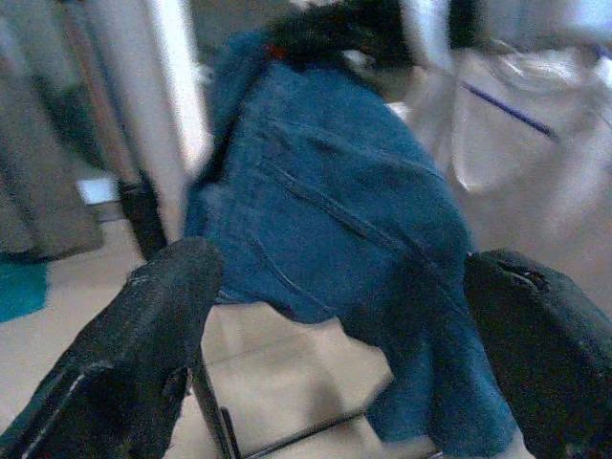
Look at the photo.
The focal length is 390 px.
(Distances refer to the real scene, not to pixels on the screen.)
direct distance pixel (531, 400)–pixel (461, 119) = 17.8 in
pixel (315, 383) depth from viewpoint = 34.4 in
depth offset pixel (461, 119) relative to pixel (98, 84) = 8.1 in
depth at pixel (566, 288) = 2.9 in
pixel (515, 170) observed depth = 16.5 in
